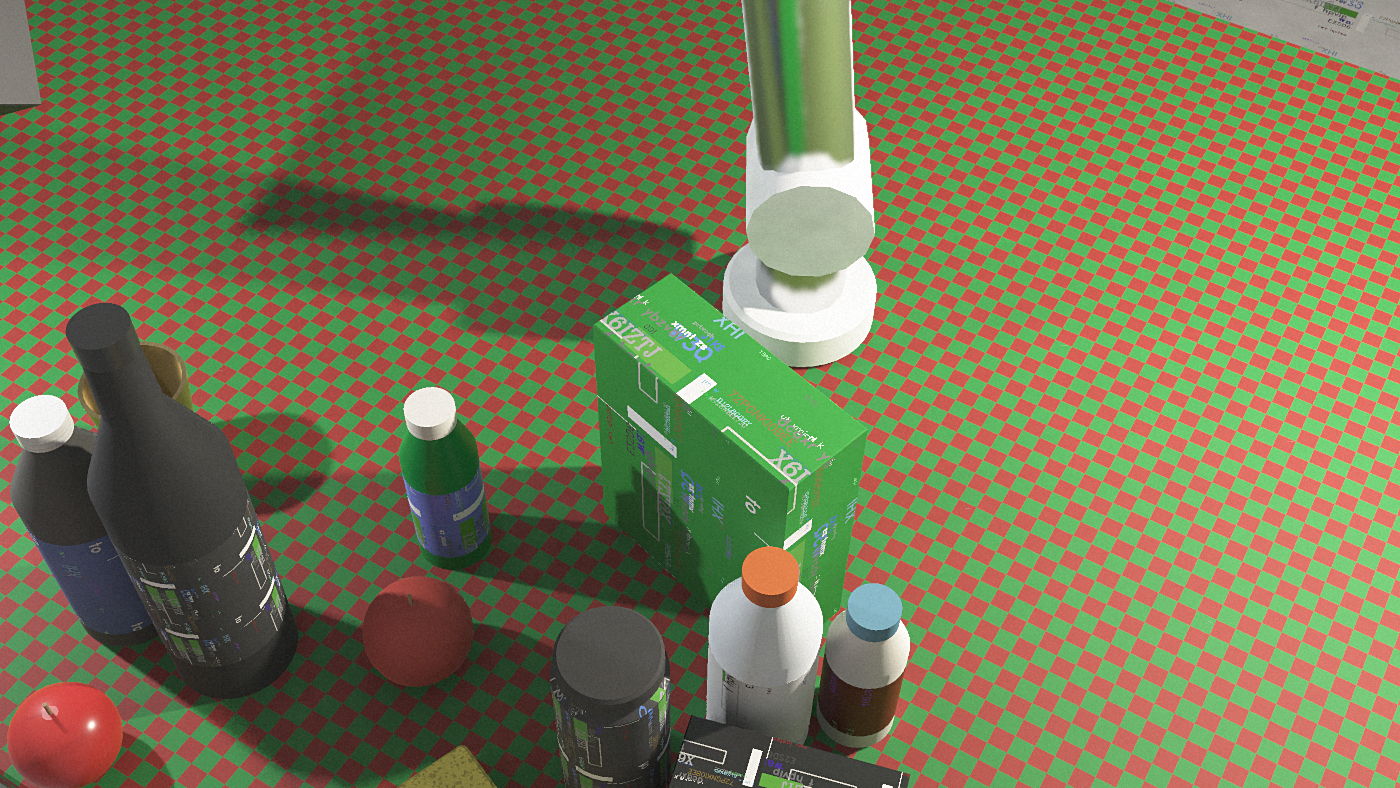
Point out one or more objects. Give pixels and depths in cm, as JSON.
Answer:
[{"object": "bottle", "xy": [73, 523], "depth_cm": 87.1}, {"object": "jar", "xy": [612, 701], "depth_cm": 79.8}]

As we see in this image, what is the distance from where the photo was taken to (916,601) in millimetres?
1001

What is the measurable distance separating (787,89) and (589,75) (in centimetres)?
41.0

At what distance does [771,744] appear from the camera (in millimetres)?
852

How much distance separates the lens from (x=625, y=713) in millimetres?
810

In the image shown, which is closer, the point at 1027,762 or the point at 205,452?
the point at 205,452

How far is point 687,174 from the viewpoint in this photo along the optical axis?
1.250 m

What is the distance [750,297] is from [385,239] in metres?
0.295

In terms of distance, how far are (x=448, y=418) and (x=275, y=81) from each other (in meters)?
0.534

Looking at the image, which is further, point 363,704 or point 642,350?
point 363,704

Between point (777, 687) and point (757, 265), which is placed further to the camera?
point (757, 265)

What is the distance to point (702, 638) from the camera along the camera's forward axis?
98.2 centimetres

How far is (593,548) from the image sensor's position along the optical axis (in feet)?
3.358

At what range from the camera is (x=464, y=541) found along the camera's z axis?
0.991m

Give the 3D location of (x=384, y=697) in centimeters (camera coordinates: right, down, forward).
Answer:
(-19.3, 18.6, 95.3)

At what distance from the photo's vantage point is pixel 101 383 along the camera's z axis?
75.2cm

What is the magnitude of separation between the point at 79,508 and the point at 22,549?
0.594ft

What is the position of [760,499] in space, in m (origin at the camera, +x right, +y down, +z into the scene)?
(0.033, 0.058, 0.853)
